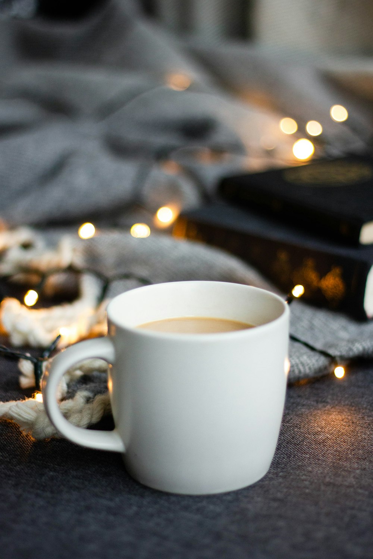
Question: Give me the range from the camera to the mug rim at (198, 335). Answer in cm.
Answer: 39.2 centimetres.

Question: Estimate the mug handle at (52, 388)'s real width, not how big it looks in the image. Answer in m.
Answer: 0.039 metres.

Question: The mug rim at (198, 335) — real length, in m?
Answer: 0.086 metres.

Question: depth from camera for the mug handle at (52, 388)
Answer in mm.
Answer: 408 millimetres.

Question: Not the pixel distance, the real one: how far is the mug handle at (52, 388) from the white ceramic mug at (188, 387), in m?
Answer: 0.068 metres.

